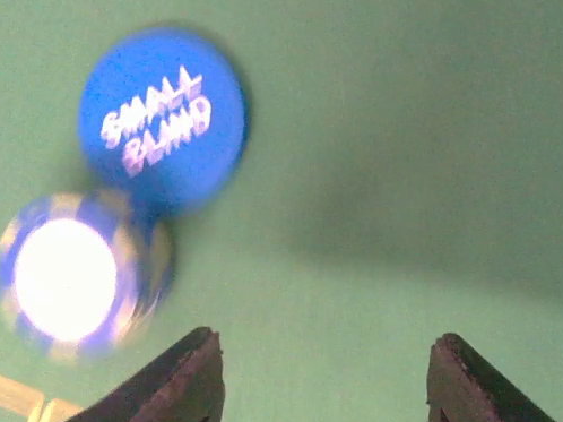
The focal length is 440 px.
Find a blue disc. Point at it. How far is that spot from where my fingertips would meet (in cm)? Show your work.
Where the fingertips would meet: pixel (330, 355), depth ≈ 9.5 cm
Blue disc: pixel (162, 119), depth ≈ 12.3 cm
Ahead = object depth - fingertip depth = 12.3 - 9.5 = 2.8 cm
Right of the fingertips ≈ -4.6 cm
Down from the fingertips ≈ -5.6 cm
Total distance = √(ahead² + right² + down²) = √(2.8² + (-4.6)² + (-5.6)²) = 7.8 cm
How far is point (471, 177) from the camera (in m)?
0.119
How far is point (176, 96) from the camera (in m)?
0.122
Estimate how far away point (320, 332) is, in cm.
12.5
